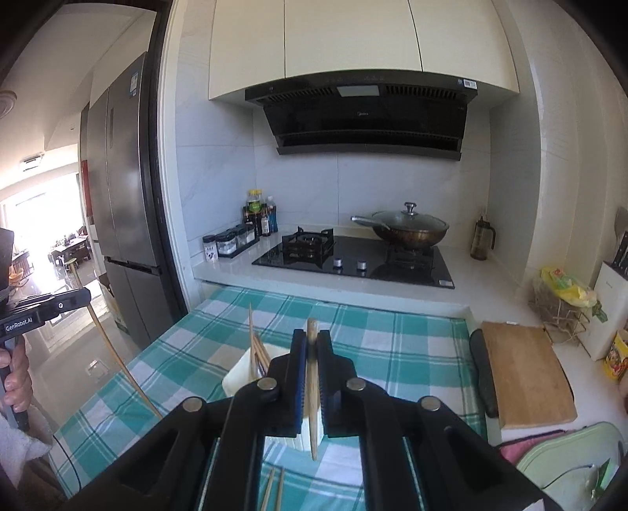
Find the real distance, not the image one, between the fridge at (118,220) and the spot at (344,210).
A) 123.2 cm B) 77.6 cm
A)
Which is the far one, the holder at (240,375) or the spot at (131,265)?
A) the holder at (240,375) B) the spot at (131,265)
B)
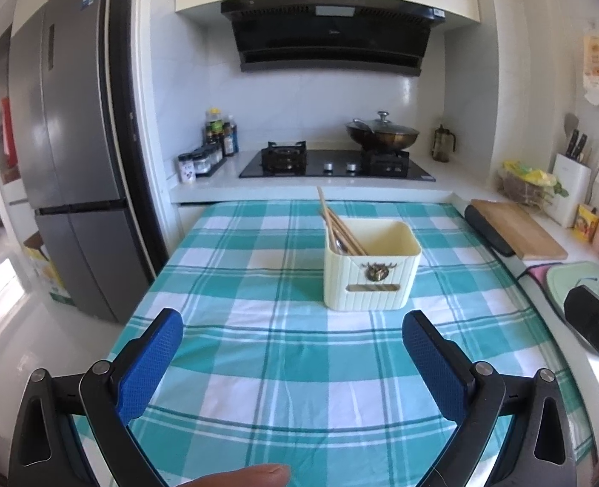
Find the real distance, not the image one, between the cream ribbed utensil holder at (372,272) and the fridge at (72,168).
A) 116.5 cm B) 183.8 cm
A)
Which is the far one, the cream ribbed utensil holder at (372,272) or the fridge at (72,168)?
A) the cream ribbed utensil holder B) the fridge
B)
